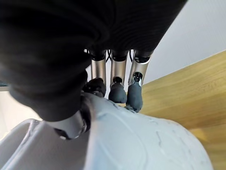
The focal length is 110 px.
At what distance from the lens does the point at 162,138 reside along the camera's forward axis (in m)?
0.09

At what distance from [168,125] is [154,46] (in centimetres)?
7.9

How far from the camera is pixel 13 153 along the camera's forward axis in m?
0.09

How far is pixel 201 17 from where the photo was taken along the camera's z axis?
0.430 feet

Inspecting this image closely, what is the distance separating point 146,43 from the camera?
7.5 centimetres

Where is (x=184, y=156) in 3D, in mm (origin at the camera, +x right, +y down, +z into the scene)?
(64, 57, 91)

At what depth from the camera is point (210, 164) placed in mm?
112

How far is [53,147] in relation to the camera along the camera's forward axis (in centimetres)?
7.0

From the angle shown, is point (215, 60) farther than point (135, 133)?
Yes

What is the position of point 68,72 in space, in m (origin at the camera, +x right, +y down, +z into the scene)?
(-0.020, -0.008, 0.049)

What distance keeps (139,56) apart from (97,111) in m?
0.07

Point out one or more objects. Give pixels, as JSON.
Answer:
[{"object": "wooden shelf", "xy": [190, 96]}]

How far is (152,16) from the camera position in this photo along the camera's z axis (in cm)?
5.2

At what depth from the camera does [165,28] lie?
0.06 meters

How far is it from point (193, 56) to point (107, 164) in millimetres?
168

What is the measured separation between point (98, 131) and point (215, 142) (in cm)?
15.5

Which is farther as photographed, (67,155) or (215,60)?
(215,60)
